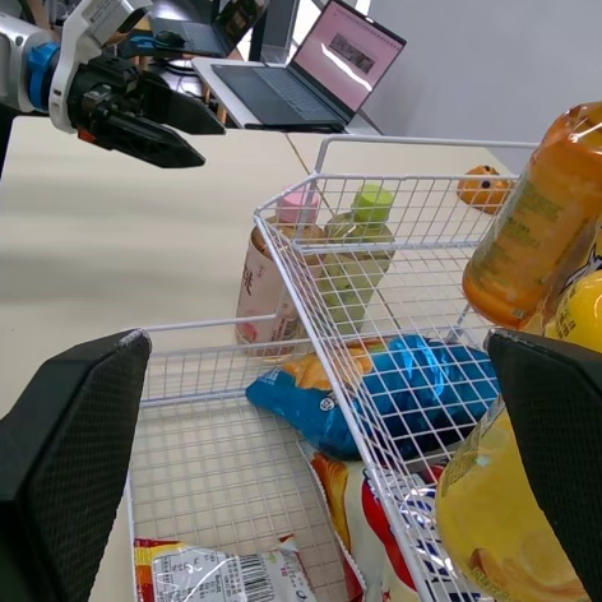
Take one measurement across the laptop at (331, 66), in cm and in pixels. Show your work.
True size ≈ 32.6 cm
Opposite edges: (253, 111), (391, 32)
Size in pixels = √((391 − 253)² + (111 − 32)²) = 159 px
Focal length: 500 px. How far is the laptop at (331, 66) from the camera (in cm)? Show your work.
Distance = focal length × true size ÷ size in pixels = 500 × 32.6 ÷ 159 = 102.5 cm
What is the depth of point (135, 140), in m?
0.34
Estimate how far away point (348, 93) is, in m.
1.01
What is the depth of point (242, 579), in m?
0.25
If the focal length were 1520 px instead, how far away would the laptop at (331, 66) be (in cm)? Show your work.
Distance = focal length × true size ÷ size in pixels = 1520 × 32.6 ÷ 159 = 311.6 cm
